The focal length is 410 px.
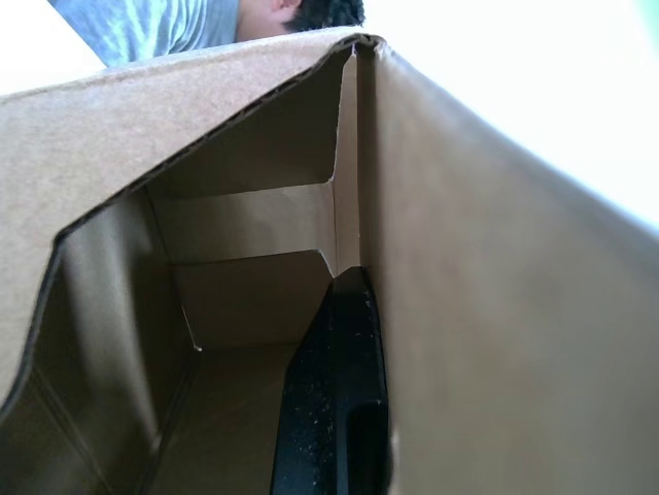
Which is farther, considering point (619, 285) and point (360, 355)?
point (360, 355)

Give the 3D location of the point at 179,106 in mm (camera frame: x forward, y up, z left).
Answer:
(50, 17, 19)

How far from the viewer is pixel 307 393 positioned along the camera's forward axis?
0.192 feet

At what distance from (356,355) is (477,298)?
2.0cm

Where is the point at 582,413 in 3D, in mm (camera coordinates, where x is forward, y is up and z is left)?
(45, -19, -28)

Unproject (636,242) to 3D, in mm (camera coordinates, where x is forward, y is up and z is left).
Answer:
(42, 0, -32)

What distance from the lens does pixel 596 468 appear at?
43 millimetres

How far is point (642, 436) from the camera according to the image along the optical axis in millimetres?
39

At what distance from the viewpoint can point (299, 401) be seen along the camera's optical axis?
0.058m

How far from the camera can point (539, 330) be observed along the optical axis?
0.166 ft

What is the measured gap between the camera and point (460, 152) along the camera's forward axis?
0.061 meters

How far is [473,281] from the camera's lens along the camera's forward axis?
0.199ft

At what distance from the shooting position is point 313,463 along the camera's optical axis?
0.168 ft

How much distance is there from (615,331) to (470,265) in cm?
2.2

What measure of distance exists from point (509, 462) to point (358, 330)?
1.09 inches

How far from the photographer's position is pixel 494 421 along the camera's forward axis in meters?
0.057

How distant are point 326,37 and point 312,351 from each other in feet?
0.151

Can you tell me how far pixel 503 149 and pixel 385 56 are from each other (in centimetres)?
2.4

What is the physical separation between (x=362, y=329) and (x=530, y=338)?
0.082 ft

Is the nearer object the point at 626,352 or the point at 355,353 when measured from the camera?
the point at 626,352
